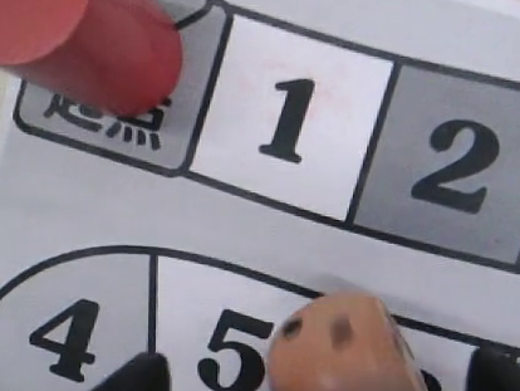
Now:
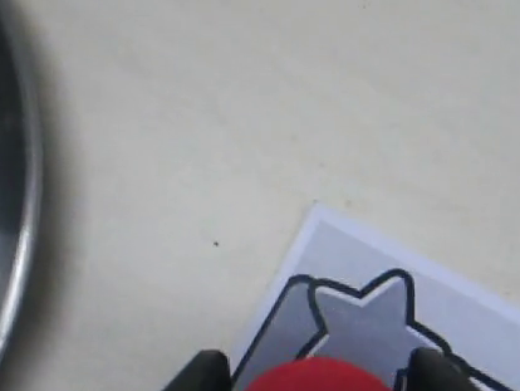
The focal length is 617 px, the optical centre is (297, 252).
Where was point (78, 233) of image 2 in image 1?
out of view
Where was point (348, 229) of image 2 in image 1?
out of view
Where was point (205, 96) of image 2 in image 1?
out of view
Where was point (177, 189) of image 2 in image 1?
out of view
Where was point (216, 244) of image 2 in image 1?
out of view
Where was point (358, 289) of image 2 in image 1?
out of view
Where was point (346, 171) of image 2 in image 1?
out of view
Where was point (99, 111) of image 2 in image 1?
out of view
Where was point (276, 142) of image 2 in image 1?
out of view
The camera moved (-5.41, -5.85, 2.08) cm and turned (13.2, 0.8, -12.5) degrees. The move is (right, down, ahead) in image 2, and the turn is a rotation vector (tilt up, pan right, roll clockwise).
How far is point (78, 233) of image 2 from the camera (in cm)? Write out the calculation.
In image 1: out of view, so can't triangulate
Depth by eye ≈ 17.7 cm
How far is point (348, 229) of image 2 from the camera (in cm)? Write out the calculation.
In image 1: out of view, so can't triangulate
Depth by eye ≈ 17.0 cm
